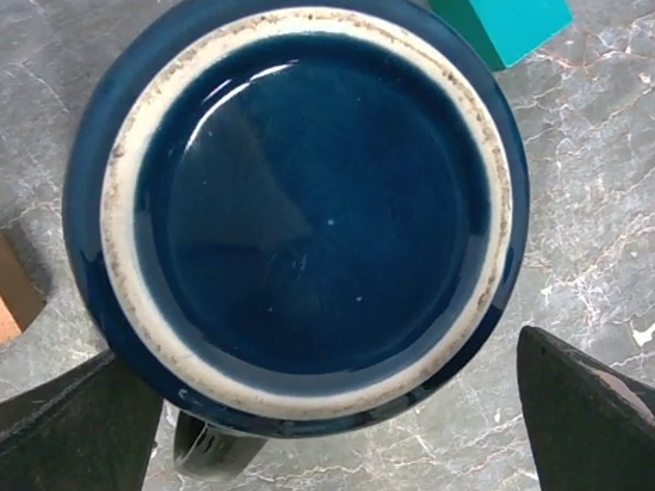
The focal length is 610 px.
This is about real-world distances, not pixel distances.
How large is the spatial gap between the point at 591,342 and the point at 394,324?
13.7 cm

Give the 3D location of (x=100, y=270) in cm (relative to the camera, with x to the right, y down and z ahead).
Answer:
(-3.6, 0.4, 9.6)

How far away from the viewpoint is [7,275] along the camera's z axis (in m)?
0.162

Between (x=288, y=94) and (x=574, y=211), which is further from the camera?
(x=574, y=211)

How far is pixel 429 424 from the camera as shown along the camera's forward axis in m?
0.208

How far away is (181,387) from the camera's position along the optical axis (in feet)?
0.337

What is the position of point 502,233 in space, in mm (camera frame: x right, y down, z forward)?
(31, -2, 107)

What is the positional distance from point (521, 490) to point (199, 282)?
17.3 centimetres

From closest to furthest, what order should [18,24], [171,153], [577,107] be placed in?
[171,153] < [18,24] < [577,107]

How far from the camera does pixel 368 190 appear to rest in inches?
4.11

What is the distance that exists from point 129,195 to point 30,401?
0.129 ft

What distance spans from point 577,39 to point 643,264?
0.083 meters

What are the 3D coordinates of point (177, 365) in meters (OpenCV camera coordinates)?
(-0.025, 0.020, 0.100)

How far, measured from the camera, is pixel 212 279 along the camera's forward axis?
0.102m

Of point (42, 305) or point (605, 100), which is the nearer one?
point (42, 305)

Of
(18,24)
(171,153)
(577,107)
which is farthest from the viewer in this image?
(577,107)

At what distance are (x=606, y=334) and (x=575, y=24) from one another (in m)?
0.108

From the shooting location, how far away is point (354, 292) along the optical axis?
0.350 ft

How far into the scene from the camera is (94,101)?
0.095 meters

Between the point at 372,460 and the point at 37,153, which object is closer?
the point at 37,153

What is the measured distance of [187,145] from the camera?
9.8 centimetres

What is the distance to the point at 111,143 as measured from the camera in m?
0.093

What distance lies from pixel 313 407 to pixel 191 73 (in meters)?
0.059
